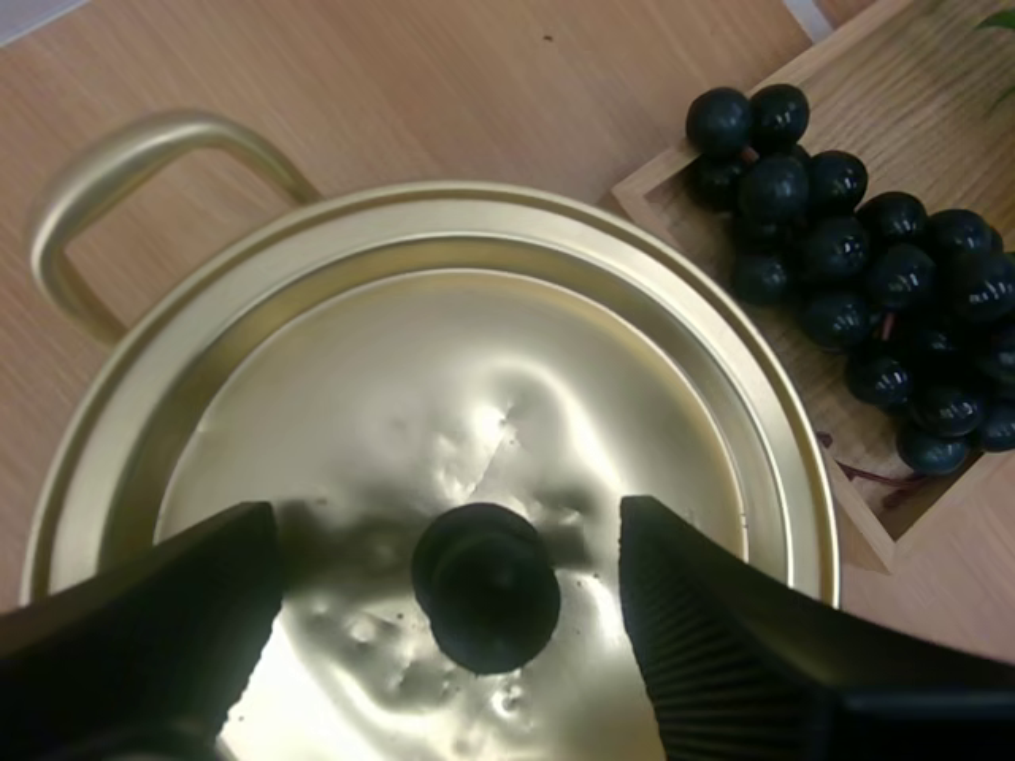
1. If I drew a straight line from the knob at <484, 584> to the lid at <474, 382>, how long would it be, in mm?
I get 47 mm.
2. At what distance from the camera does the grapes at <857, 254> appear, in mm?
About 185 mm.
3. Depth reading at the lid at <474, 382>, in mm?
Maybe 137 mm.
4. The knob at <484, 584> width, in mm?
Looks like 24 mm.
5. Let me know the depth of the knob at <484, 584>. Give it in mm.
Somewhere near 105 mm.
